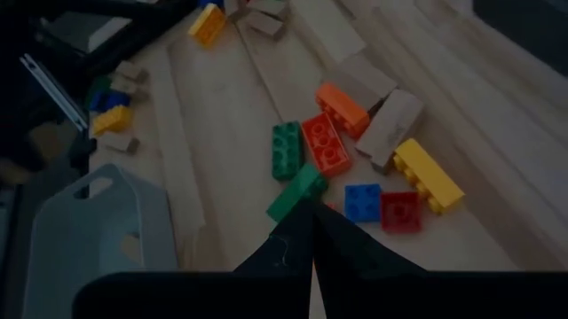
- offset to the orange brick at [335, 103], gripper frame (centimeters; count left and down and forward as positive): -4.1, -0.7, 21.0
- gap fingertips the tan wooden block at [391, 128] (centimeters): 19.9
- the yellow brick at [427, 176] lateral side: right
- fingertips → the blue brick at [361, 194] (centimeters): 16.9
- gripper advance to level with the yellow brick at [427, 176] (centimeters): 12.4
